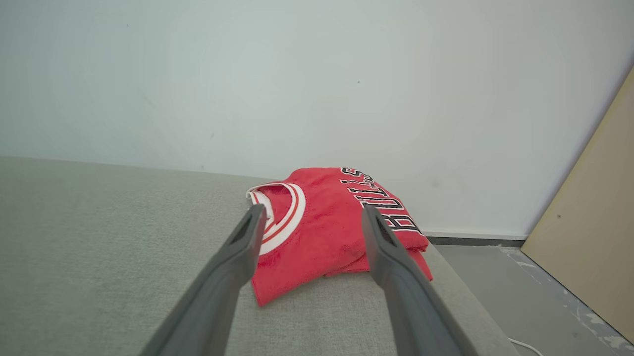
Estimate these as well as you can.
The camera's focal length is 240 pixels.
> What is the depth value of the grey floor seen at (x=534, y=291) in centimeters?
About 86.5cm.
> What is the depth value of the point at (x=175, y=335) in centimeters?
About 5.4cm.
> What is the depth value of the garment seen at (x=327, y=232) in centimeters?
About 27.5cm.
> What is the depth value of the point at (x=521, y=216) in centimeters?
About 100.8cm.
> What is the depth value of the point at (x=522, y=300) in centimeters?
About 81.9cm.
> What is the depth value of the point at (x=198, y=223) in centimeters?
About 29.9cm.
